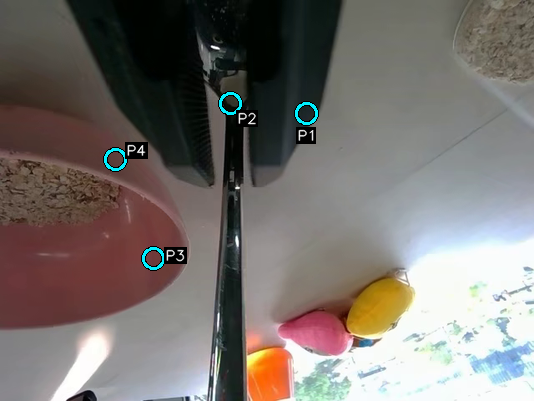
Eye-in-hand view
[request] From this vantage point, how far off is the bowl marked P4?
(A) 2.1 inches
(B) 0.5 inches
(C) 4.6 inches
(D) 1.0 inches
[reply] C
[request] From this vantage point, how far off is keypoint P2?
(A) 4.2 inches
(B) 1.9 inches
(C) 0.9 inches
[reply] A
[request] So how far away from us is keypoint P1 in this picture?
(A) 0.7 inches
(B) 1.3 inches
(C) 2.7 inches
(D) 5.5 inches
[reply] C
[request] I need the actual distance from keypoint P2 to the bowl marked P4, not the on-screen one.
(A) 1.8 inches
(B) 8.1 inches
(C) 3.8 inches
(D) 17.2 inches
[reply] A
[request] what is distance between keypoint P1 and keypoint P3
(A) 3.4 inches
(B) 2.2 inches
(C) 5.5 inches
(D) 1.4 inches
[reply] C
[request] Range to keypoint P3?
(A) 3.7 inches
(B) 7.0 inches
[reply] B
